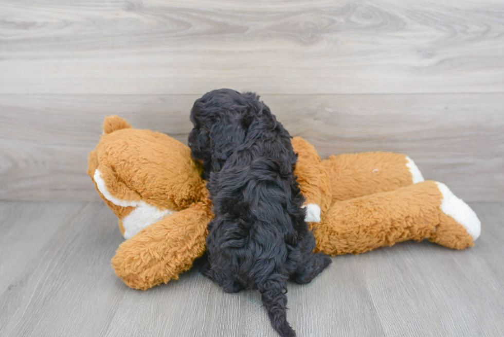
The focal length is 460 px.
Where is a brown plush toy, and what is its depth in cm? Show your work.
Location: (328, 190)
Edges: (100, 193), (473, 212)
Apparent span = √((473 − 100)² + (212 − 193)²) = 373 px
True span ≈ 53.0 cm
Depth = focal length × true span / apparent span = 460 × 53.0 / 373 = 65.4 cm
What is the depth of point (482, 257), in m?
0.676
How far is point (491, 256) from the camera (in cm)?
67.9
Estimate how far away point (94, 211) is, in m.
0.820
